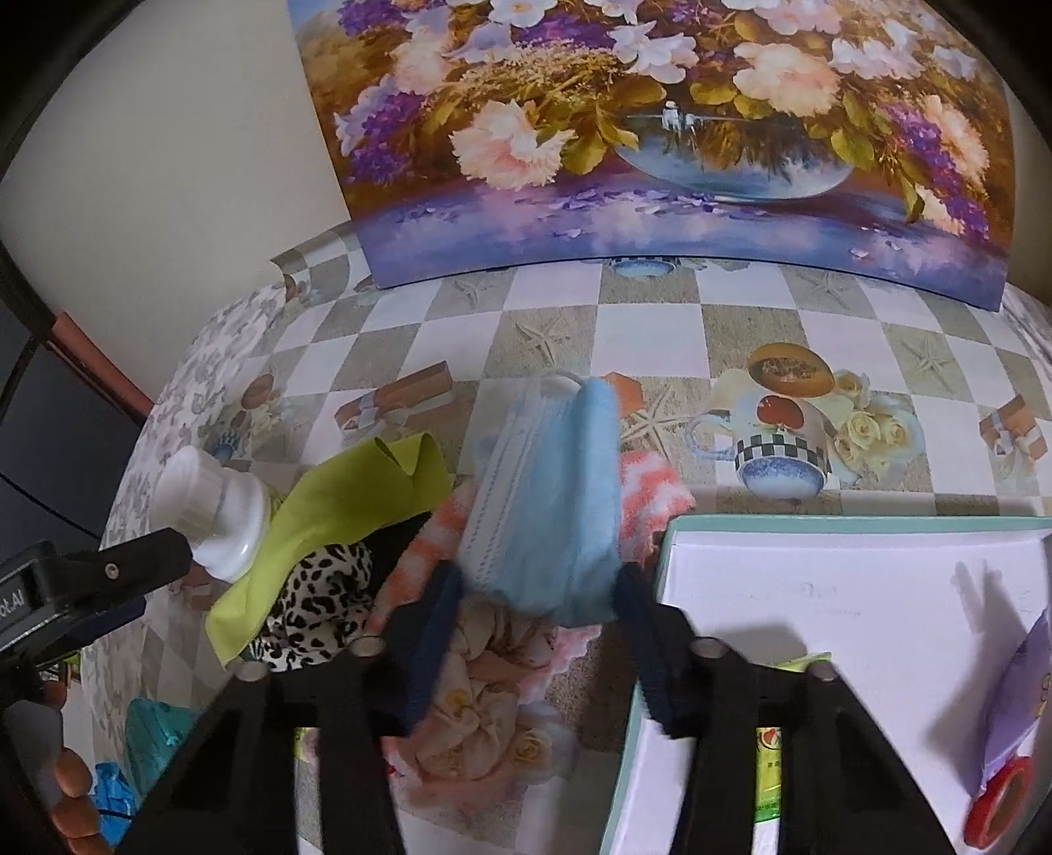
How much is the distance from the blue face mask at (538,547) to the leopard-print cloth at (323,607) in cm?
approx. 7.6 centimeters
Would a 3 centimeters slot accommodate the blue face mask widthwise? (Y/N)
N
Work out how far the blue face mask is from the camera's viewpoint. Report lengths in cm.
approx. 12.3 centimeters
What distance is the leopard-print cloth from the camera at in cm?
approx. 11.8 centimeters
